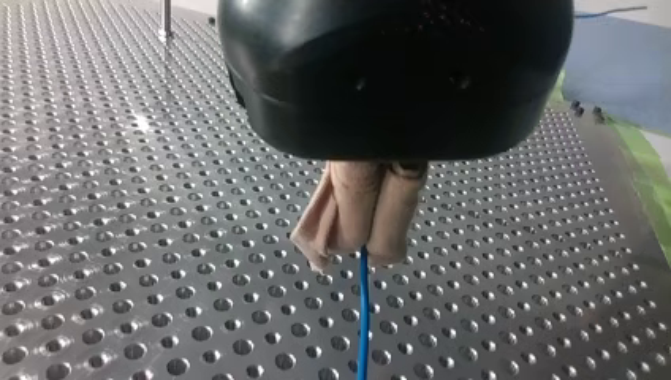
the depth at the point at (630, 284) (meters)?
0.31 m, roughly.
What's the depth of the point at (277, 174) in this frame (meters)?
Approximately 0.35 m.
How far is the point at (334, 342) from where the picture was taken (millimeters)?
Somewhere near 229 mm.
